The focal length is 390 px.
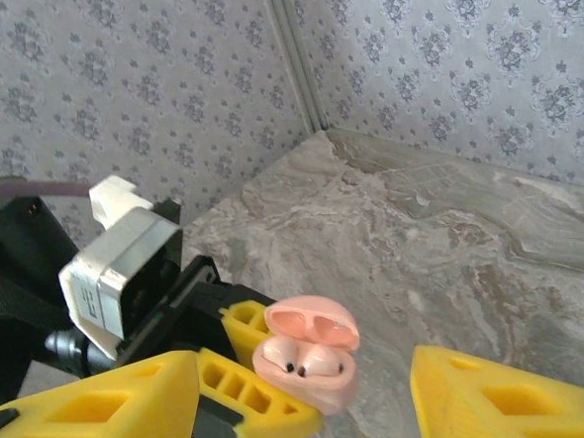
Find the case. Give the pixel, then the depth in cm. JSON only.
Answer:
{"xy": [318, 375], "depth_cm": 16.4}

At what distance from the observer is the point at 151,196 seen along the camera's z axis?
0.71 meters

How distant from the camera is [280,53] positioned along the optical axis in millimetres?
784

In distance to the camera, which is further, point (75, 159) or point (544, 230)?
point (75, 159)

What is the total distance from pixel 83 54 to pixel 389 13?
1.530 ft

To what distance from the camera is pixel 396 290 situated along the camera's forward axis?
45.9 cm

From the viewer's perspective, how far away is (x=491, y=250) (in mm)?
457

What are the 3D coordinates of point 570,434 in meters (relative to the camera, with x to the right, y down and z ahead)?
(0.042, 0.033, 0.057)

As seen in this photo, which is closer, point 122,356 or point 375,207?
point 122,356

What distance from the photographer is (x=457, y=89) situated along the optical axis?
566 mm

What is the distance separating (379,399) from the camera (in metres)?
0.37

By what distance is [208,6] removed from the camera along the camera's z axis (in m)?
0.67

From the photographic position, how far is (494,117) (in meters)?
0.55

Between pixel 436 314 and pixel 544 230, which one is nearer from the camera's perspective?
pixel 436 314

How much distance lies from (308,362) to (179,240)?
77 millimetres

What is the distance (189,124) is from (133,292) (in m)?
0.62

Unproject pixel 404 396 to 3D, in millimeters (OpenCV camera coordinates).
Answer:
(107, 169, 363)

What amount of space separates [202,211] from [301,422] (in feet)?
2.17
